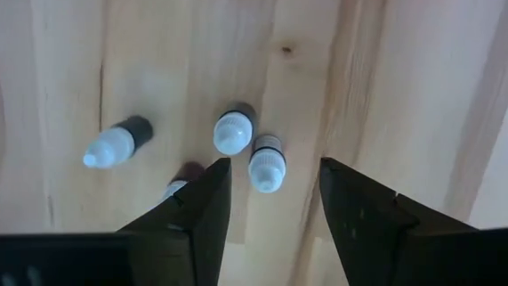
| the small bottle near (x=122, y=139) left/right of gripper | left |
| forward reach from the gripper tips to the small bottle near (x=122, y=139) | 3.4 cm |
